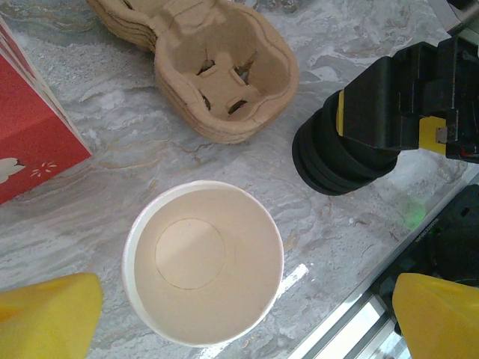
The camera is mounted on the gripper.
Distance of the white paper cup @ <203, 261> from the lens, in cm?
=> I'd estimate 26.2 cm.
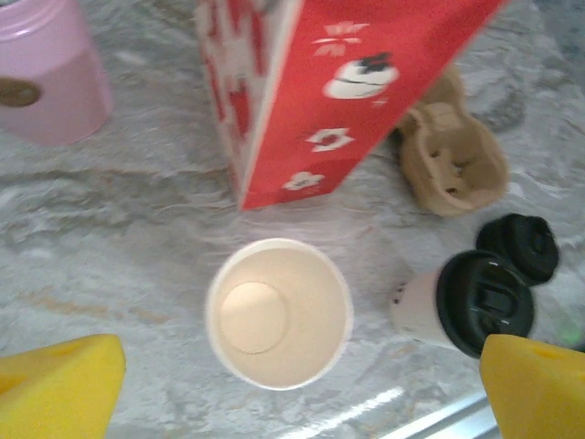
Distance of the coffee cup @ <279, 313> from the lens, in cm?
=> I'd estimate 31.5 cm.
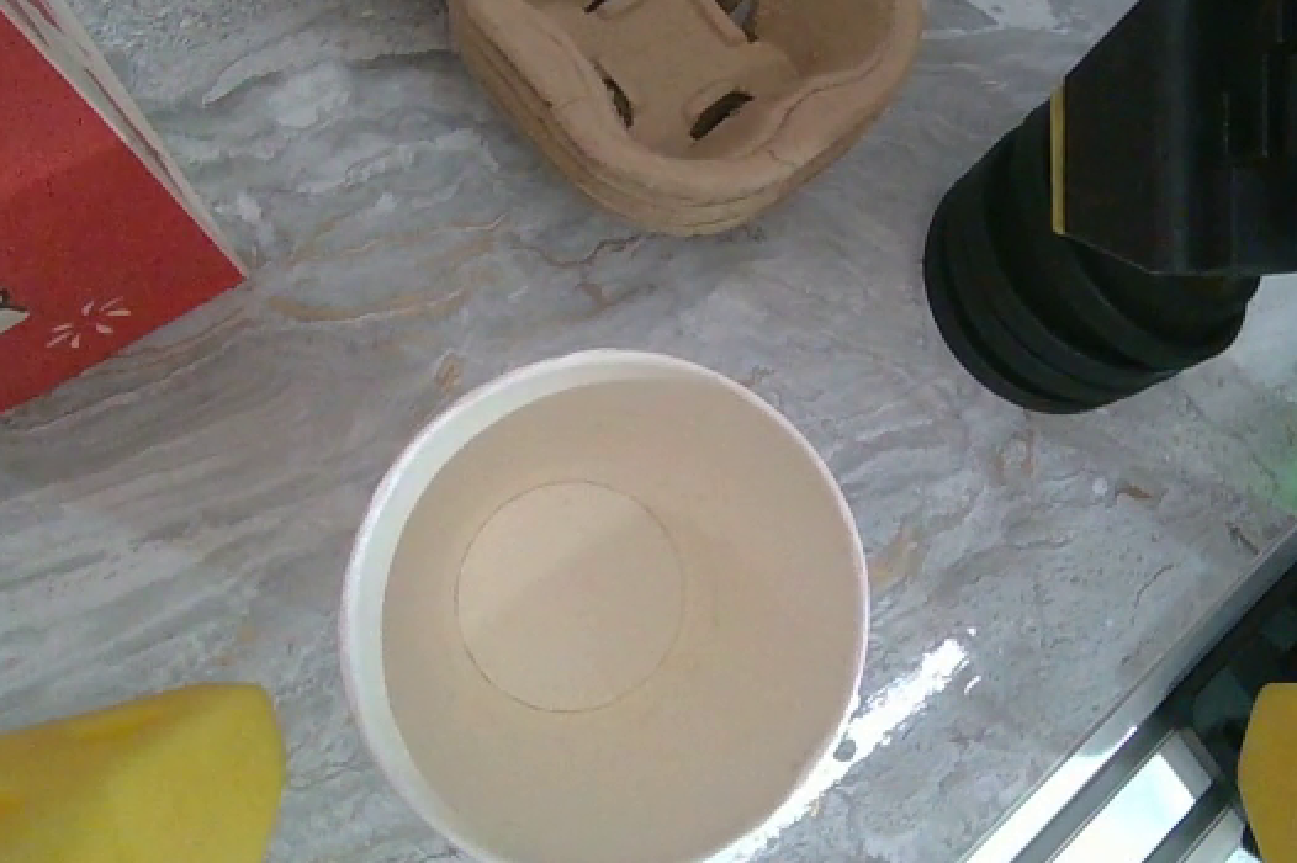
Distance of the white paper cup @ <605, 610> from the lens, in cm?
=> I'd estimate 26.6 cm.
